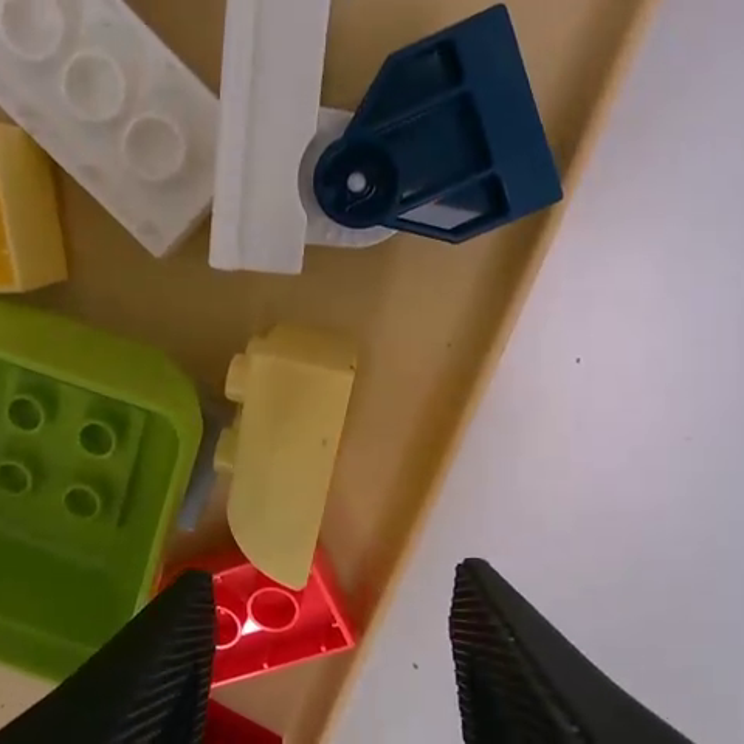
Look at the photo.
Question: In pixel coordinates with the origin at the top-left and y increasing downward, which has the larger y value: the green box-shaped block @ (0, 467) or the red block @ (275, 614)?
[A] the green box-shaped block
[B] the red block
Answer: [B] the red block

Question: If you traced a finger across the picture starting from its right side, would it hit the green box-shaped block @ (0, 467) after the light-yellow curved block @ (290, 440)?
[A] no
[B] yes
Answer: [B] yes

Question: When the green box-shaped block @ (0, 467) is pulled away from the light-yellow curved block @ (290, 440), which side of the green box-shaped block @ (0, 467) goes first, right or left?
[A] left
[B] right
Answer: [A] left

